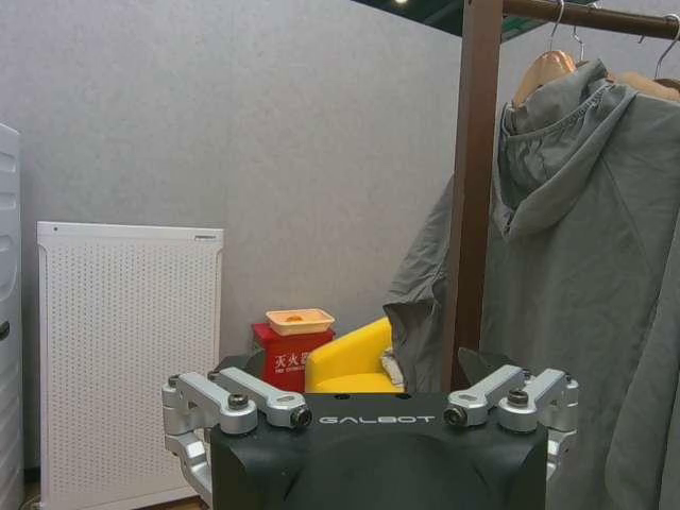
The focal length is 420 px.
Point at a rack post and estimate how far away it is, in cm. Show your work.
Location: (475, 130)
Opposite edges: (454, 194), (489, 196)
Size in pixels = sqrt((489 - 454)^2 + (196 - 194)^2) = 35 px
Physical size: about 4.5 cm
Distance from the camera = focal length * physical size / size in pixels = 420 * 4.5 / 35 = 54.0 cm
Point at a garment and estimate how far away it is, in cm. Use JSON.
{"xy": [587, 174], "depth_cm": 43.7}
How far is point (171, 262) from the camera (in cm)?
143.6
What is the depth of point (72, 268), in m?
1.31
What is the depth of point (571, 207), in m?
0.45
